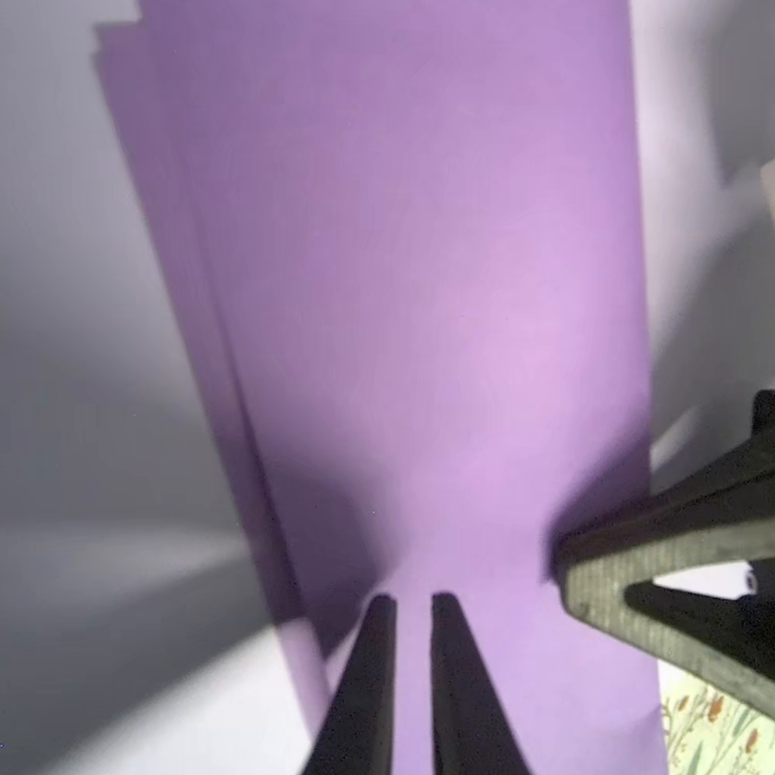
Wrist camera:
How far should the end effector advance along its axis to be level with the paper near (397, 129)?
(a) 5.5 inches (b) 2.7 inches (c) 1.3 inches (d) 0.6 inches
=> (c) 1.3 inches
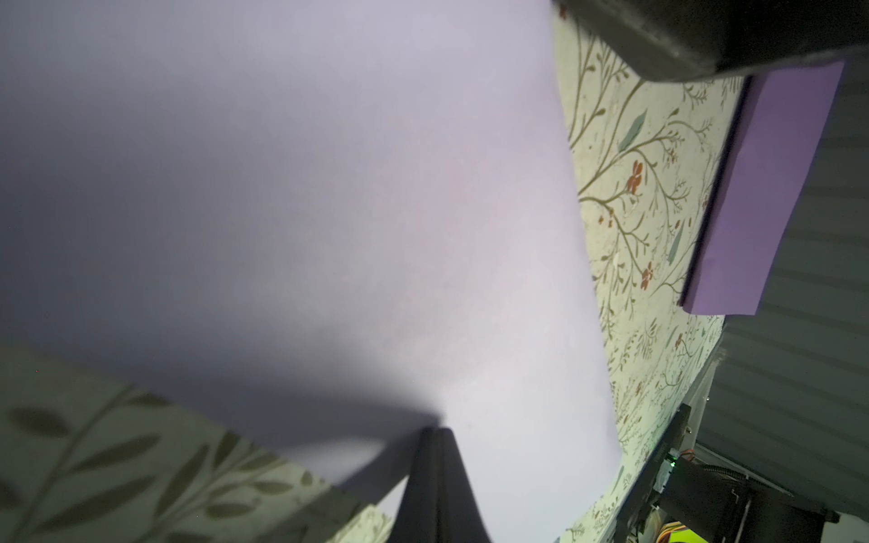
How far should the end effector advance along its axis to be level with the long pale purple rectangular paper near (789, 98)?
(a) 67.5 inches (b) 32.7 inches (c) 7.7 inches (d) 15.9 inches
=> (c) 7.7 inches
